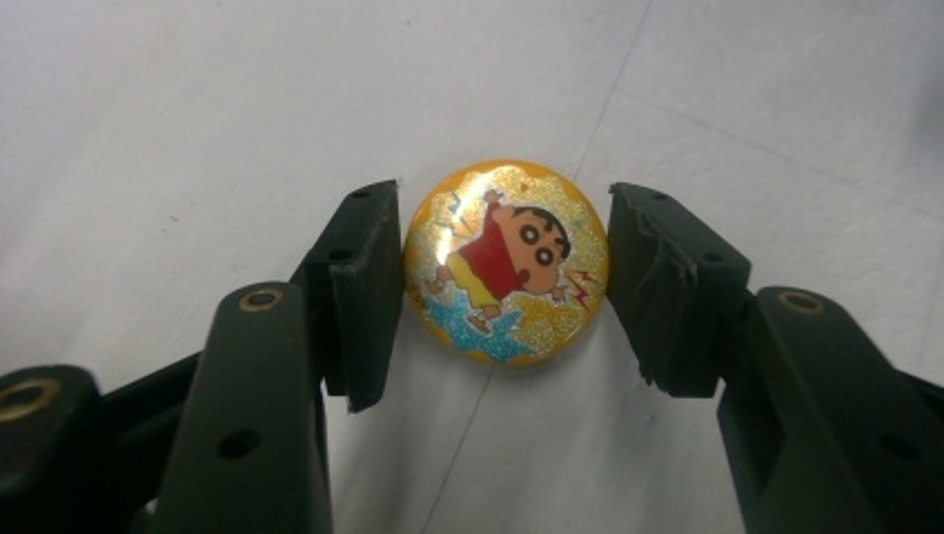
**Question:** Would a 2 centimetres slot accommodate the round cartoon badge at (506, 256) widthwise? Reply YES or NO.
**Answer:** NO

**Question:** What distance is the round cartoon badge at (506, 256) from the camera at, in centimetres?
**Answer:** 9.2

